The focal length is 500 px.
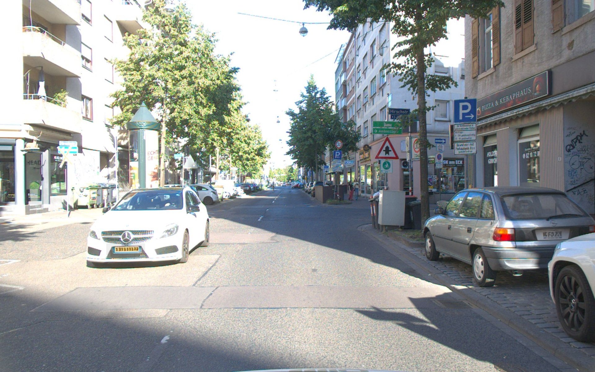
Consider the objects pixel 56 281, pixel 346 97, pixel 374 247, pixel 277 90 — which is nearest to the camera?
pixel 56 281

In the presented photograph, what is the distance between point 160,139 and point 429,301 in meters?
26.3

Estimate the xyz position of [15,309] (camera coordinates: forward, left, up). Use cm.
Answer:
(628, 361, -151)

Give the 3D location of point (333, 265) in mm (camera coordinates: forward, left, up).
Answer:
(9573, -605, -1499)

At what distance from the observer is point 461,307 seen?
6564mm

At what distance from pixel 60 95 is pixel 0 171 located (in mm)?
4936

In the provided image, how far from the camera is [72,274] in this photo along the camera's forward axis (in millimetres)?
8695

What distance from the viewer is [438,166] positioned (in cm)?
3175

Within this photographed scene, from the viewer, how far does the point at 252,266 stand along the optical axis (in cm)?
934

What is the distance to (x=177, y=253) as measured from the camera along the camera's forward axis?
946 cm

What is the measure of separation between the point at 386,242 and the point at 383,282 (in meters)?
5.24

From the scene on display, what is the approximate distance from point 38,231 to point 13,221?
604 cm

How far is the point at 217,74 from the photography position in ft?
92.1

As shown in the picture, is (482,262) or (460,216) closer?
(482,262)

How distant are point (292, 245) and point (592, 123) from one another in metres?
8.19

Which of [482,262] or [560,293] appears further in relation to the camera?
[482,262]

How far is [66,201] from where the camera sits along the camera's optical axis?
27.5 metres

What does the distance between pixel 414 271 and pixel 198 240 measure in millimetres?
4707

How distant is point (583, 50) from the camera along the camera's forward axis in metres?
12.0

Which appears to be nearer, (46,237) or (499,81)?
(46,237)

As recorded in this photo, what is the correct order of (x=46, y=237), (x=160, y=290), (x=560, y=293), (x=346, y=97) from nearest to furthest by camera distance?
(x=560, y=293) < (x=160, y=290) < (x=46, y=237) < (x=346, y=97)

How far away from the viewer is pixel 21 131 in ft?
76.2

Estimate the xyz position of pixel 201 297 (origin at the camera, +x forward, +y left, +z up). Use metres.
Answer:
(6.86, 1.38, -1.50)
